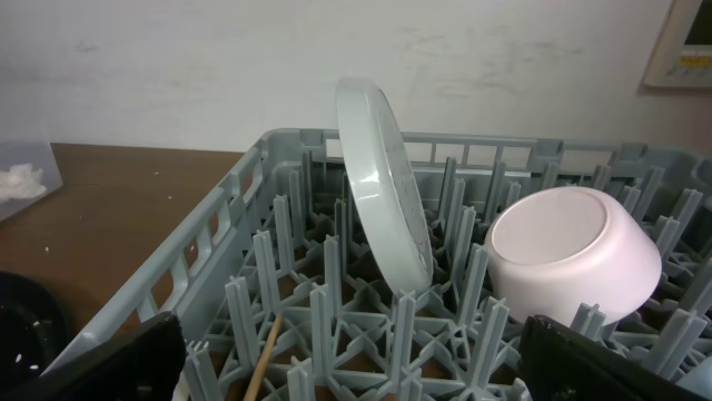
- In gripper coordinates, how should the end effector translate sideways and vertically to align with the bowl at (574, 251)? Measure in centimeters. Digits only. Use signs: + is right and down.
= [13.5, 4.8]
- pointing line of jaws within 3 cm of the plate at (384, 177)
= yes
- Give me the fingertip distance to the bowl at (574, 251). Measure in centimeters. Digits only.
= 18.4
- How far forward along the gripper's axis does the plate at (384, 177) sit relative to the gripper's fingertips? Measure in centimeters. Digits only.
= 10.1
